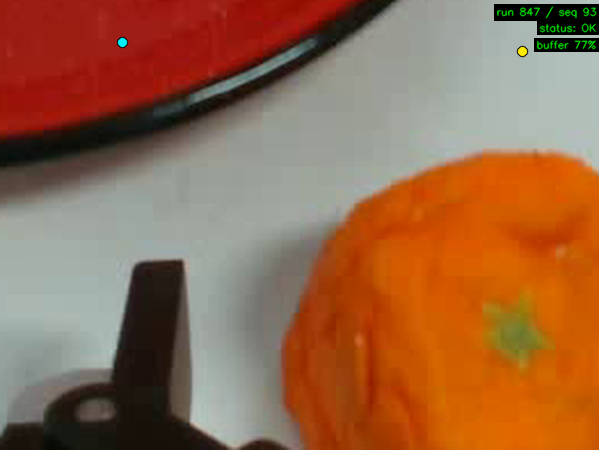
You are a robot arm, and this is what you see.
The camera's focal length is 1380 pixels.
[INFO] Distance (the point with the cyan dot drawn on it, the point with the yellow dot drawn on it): 8cm
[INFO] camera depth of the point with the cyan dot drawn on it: 26cm
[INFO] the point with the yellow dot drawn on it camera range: 27cm
